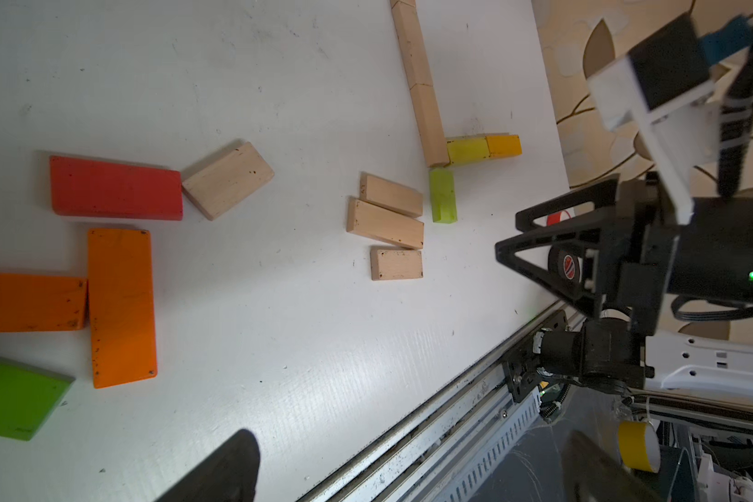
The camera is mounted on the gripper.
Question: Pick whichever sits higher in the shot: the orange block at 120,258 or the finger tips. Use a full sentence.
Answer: In the shot, the orange block at 120,258 appears higher than the finger tips.

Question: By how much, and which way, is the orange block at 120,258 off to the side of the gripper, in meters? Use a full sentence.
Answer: Measured sideways from the fingers, the position of the orange block at 120,258 is 0.177 meters to the left.

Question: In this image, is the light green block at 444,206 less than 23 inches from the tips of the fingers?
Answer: Yes

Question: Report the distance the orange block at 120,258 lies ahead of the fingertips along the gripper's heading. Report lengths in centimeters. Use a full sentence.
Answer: To be level with the orange block at 120,258, the gripper must still advance 10.8 centimeters.

